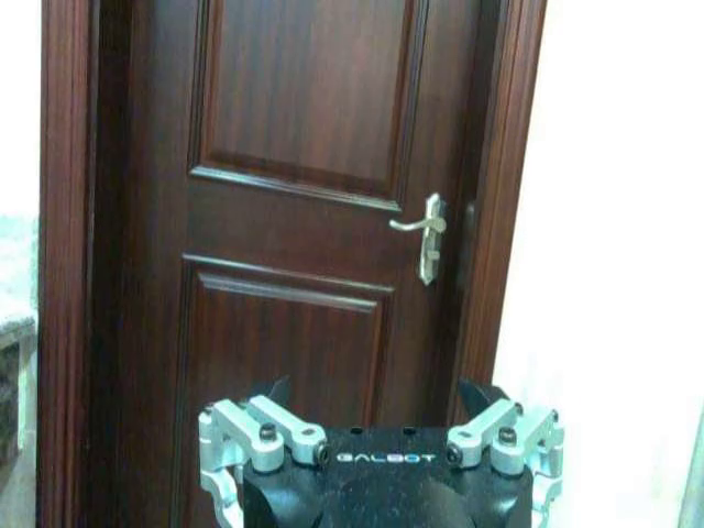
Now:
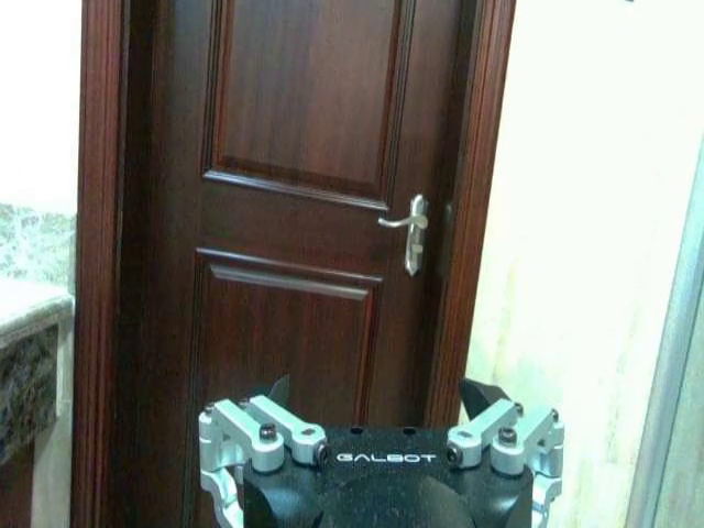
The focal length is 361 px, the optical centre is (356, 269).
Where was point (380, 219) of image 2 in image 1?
[391, 221]
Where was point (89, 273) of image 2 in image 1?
[55, 285]
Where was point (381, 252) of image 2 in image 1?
[392, 258]
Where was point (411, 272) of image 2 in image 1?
[427, 281]
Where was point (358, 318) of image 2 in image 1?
[366, 332]
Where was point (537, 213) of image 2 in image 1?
[572, 215]
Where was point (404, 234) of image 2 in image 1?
[418, 239]
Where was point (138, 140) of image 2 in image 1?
[113, 131]
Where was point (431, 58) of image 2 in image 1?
[450, 39]
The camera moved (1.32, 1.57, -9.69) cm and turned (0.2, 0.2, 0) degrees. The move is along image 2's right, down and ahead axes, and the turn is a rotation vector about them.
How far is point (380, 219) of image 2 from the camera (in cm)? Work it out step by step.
In image 1: (391, 221)
Lens distortion: small, but non-square pixels can throw off triangulation
Estimated depth: about 83.5 cm
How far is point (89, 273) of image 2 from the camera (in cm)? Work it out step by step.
In image 1: (55, 285)
Lens distortion: small
Without the rotation = (55, 285) rotated by (-0.2, -0.2, 0) degrees = (53, 286)
Parallax in x = 53 - 89 = -36 px
Pixels from centre = 53 - 356 = -303 px
Depth = (focal length * move right - pixels from centre * move ahead) / parallax = (361 * 1.32 - (-303) * (-9.69)) / (-36) = (476.52 - 2936.07) / (-36) = -2459.55 / (-36) = 68.3 cm
